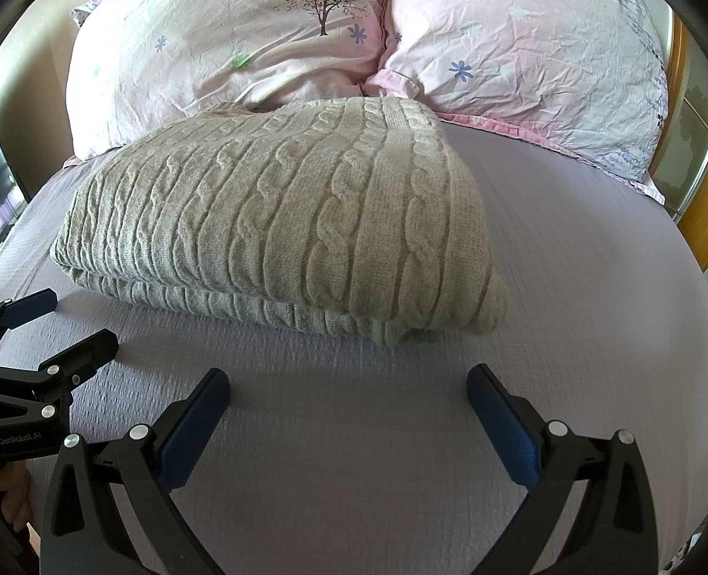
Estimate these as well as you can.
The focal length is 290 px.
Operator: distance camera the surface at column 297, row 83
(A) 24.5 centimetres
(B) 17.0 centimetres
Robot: A
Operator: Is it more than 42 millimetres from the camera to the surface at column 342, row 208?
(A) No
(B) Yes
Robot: B
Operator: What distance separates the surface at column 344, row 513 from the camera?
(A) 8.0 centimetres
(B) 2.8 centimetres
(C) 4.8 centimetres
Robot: A
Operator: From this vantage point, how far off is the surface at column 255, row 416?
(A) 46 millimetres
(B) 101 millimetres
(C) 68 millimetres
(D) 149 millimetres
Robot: B
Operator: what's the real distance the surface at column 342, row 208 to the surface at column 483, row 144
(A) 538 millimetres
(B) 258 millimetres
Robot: B
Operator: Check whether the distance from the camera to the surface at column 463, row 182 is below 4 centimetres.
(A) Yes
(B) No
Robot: B
